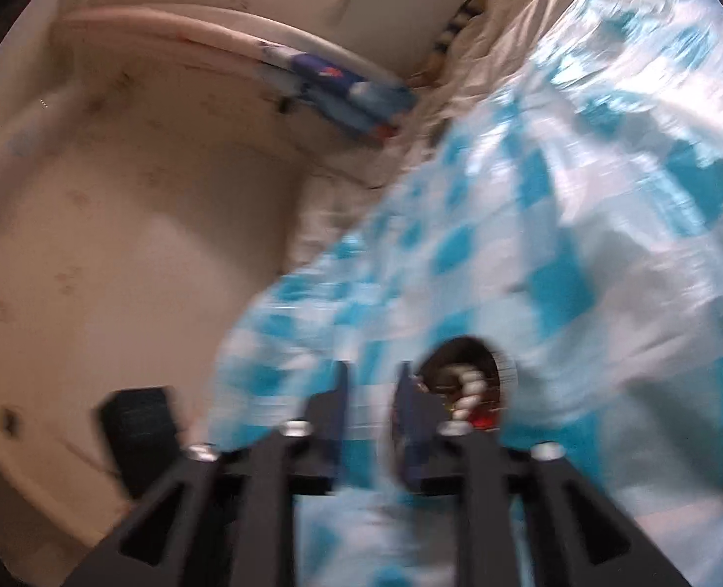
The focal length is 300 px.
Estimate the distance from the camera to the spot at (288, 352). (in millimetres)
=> 528 millimeters
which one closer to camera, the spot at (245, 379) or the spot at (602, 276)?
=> the spot at (602, 276)
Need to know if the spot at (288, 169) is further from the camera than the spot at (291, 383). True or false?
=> true
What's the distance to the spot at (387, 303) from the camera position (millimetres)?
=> 377 millimeters
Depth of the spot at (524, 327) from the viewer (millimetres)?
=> 182 millimeters
